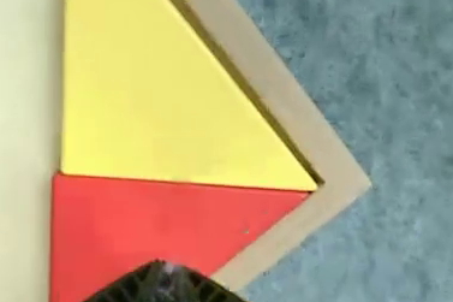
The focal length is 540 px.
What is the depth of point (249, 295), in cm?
16.2
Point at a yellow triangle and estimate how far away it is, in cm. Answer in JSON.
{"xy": [155, 110], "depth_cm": 13.6}
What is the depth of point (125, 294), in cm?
11.0
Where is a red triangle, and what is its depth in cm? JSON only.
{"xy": [114, 224], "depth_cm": 14.2}
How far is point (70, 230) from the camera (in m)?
0.141
